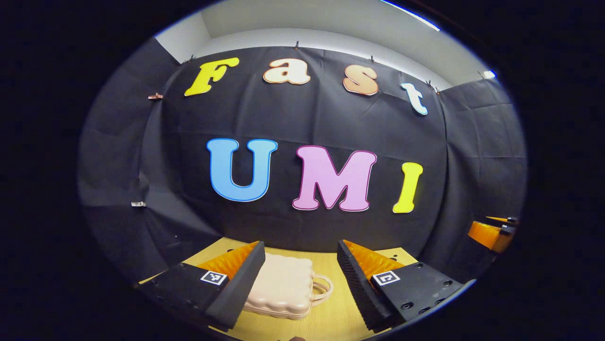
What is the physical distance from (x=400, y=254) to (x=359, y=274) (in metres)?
0.924

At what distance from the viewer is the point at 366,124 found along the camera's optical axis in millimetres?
636

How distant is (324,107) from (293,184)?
1.393ft

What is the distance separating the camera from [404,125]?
62.8cm

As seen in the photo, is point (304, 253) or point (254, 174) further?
point (304, 253)

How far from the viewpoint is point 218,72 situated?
0.612 metres

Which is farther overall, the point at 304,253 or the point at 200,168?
the point at 304,253

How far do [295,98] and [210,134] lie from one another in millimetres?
459

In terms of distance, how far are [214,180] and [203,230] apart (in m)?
0.404

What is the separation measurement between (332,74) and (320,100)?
22.9cm

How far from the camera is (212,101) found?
2.034ft

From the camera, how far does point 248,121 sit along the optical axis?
635mm

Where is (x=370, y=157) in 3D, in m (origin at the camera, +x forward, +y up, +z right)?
(0.637, 0.086, 0.311)

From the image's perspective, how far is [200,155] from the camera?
62.9cm

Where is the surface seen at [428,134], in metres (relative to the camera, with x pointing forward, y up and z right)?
(0.629, 0.260, 0.747)

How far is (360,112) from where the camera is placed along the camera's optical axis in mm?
637

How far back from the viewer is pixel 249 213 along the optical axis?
0.664 metres

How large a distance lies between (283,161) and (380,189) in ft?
1.569

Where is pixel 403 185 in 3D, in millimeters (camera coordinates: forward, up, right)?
(648, -70, 518)

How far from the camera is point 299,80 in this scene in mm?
641
